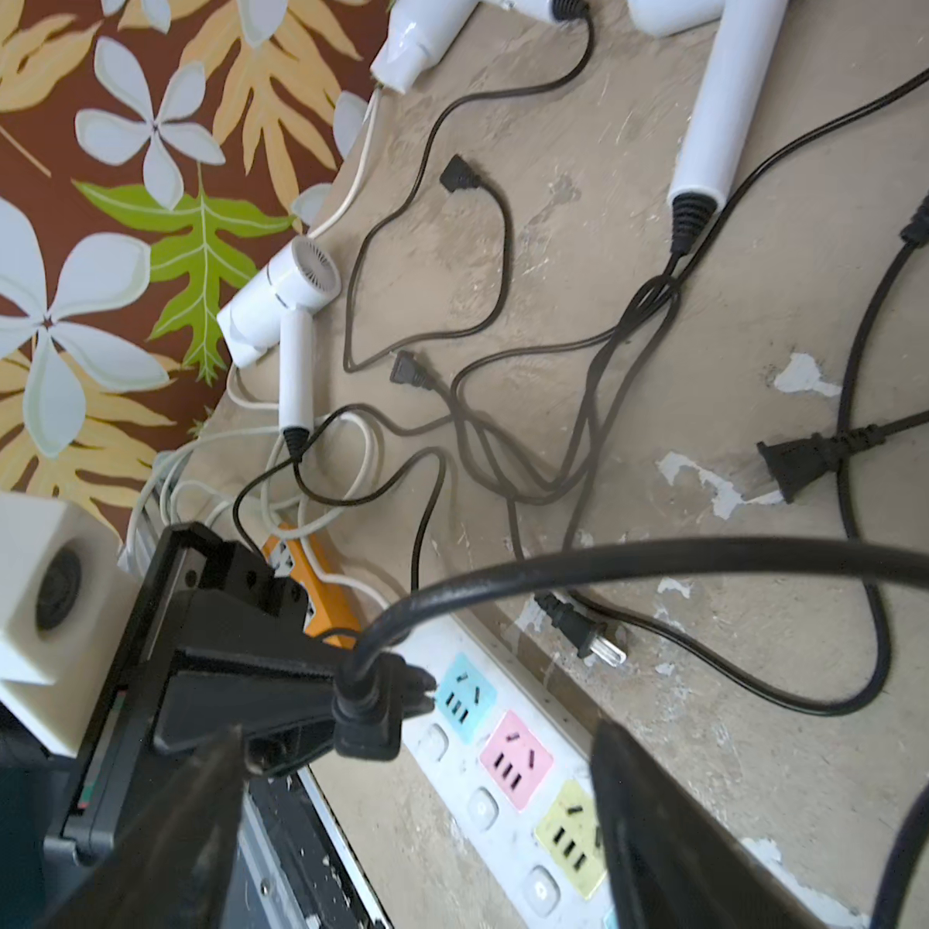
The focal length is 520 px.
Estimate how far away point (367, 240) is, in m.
0.556
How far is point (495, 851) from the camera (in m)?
0.266
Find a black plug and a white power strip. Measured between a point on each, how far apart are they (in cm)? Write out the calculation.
Black plug: at (800, 459), depth: about 24.5 cm
White power strip: at (502, 749), depth: about 27.9 cm
Gap across the image: about 19.7 cm
Depth gap = 27.9 - 24.5 = 3.4 cm
Total distance = sqrt(gap across the image^2 + depth gap^2) = sqrt(19.7^2 + 3.4^2) = 20.0 cm
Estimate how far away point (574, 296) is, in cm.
37.1
